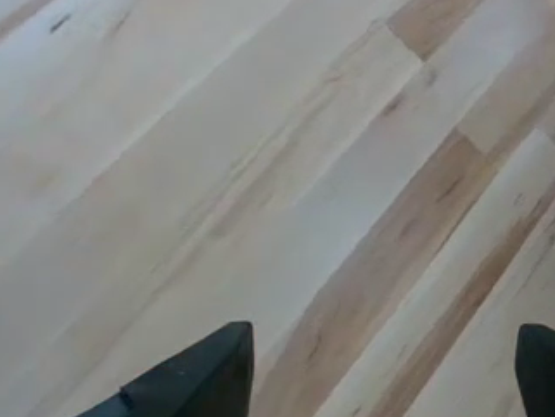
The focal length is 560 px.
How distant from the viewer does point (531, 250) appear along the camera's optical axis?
367 mm

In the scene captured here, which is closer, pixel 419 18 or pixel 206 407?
pixel 206 407

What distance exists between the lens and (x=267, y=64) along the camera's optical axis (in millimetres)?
360

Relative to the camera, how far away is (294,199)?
34.3cm

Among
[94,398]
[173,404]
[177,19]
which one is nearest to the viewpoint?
[173,404]

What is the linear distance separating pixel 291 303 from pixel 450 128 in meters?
0.163

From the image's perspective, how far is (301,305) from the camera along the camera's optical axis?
1.074ft

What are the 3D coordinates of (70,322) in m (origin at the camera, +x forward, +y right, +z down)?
(0.302, -0.107, 0.060)

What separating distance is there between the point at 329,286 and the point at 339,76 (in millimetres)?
136

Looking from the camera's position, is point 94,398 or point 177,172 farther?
point 177,172

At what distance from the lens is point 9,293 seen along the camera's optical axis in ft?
0.986

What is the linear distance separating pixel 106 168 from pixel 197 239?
63 mm

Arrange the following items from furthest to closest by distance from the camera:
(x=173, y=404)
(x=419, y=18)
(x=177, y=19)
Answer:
(x=419, y=18), (x=177, y=19), (x=173, y=404)

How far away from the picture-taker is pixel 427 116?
375 millimetres

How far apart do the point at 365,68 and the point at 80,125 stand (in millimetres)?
179

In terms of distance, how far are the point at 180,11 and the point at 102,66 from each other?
5.9 cm

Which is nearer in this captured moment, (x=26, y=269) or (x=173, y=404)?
(x=173, y=404)

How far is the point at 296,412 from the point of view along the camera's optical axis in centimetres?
31.2

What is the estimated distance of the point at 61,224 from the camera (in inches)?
12.35

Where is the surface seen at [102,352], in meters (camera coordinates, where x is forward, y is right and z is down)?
(0.302, -0.091, 0.076)

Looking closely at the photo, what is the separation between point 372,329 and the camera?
332 mm

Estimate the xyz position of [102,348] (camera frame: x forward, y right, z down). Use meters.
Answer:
(0.302, -0.091, 0.074)

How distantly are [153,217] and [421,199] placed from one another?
16.7 cm
